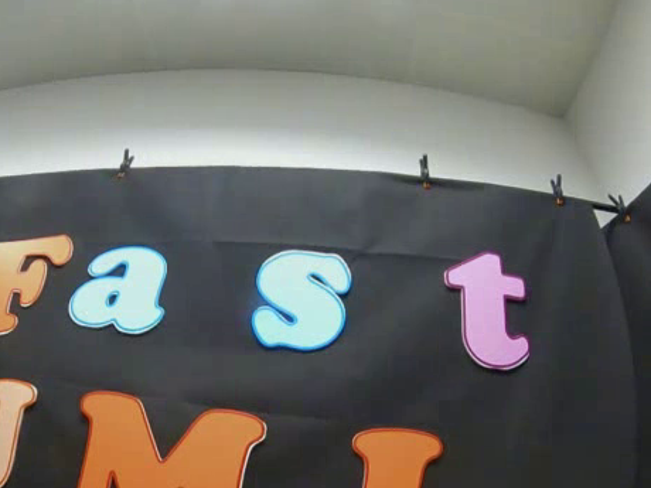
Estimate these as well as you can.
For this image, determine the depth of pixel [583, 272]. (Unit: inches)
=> About 28.7 in.
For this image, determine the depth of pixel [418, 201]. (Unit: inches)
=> About 31.7 in.
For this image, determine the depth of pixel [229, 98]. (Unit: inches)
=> About 60.1 in.
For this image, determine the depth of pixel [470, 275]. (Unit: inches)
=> About 28.3 in.
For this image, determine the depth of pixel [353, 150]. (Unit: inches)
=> About 54.9 in.
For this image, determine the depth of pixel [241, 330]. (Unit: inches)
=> About 25.8 in.
